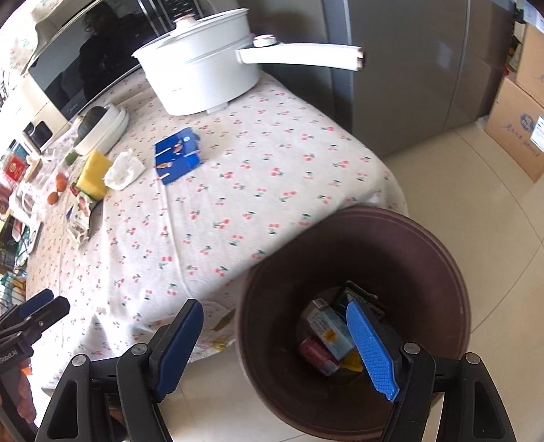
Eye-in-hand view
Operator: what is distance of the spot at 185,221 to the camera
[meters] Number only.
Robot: 0.264
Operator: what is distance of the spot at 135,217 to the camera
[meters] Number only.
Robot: 0.292
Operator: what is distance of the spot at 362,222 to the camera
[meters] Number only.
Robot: 0.262
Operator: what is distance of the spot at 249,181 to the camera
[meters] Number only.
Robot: 0.276
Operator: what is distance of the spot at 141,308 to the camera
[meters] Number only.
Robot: 0.213
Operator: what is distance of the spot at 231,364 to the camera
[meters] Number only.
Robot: 0.449
